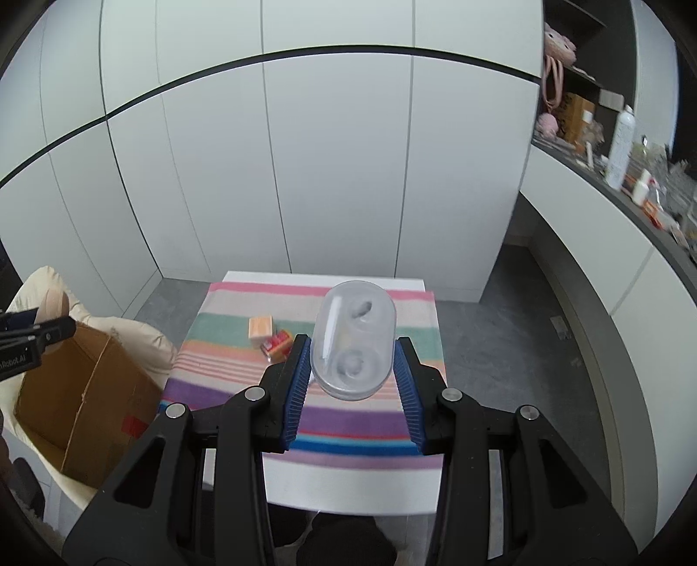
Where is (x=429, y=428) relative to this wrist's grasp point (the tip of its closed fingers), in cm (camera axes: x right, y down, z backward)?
(2.1, 0.7, 6.4)

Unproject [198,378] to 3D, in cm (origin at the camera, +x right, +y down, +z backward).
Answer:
(-31.1, 21.3, -45.9)

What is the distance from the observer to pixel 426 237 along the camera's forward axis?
1.01m

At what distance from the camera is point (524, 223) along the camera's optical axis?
1475mm

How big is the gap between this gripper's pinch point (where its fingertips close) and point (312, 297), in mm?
516

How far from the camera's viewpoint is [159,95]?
66.9cm

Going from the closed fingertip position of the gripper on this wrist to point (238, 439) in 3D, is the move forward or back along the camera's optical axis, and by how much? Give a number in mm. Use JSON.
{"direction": "back", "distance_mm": 75}

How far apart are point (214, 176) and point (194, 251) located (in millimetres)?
468

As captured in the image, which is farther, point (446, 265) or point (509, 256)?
point (509, 256)

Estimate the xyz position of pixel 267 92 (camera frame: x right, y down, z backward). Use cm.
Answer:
(-26.8, -59.4, -69.6)

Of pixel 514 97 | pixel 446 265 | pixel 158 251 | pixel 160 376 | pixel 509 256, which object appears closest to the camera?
pixel 160 376

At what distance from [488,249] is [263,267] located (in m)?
1.00

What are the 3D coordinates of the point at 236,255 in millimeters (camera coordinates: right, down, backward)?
(-531, -91, -1178)

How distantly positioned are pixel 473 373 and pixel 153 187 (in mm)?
1617

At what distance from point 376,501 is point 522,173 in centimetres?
102.7

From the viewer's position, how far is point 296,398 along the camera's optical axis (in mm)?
86

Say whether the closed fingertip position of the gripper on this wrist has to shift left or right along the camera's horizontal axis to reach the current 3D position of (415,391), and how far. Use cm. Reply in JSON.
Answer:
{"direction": "right", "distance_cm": 2.1}

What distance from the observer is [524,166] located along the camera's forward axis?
745 millimetres

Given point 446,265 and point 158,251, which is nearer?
point 446,265

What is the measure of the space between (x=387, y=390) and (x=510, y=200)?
2.688 feet

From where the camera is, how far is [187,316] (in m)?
1.15

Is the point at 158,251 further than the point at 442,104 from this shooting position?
Yes

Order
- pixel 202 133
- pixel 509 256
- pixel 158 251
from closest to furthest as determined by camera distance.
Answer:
1. pixel 202 133
2. pixel 158 251
3. pixel 509 256

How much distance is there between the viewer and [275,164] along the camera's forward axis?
0.87m

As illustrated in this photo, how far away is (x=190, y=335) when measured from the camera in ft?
1.77

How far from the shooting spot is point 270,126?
77.8 centimetres

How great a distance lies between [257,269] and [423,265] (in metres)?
0.76
